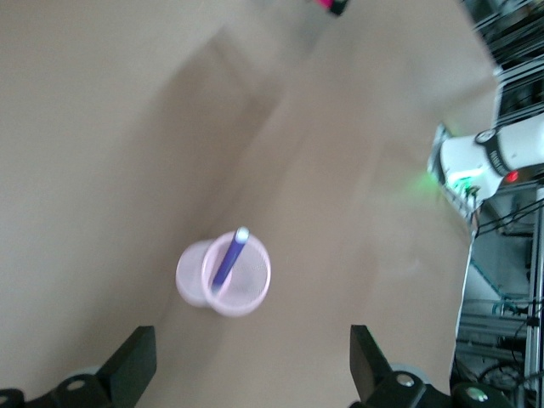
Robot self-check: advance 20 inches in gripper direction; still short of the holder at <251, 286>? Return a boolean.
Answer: false
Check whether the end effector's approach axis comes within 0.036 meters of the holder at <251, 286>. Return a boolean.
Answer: false
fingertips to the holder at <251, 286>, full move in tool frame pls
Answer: 0.7 inches to the left, then 2.2 inches down, then 9.4 inches forward
